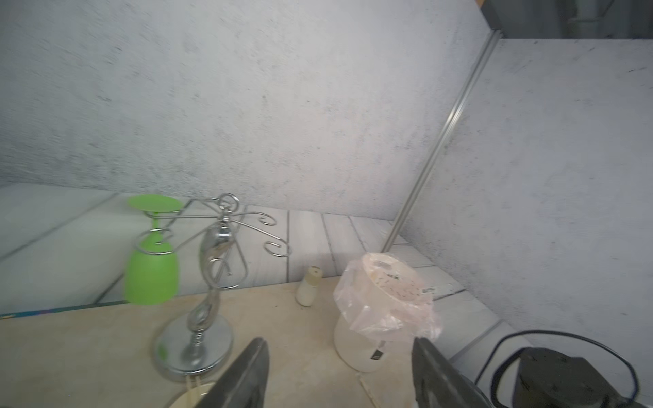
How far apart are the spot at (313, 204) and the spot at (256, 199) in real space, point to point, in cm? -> about 18 cm
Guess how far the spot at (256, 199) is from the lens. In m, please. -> about 0.60 m
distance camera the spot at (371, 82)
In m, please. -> about 0.62 m
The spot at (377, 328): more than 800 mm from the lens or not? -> no
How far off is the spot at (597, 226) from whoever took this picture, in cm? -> about 56 cm
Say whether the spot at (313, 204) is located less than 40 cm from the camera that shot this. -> no
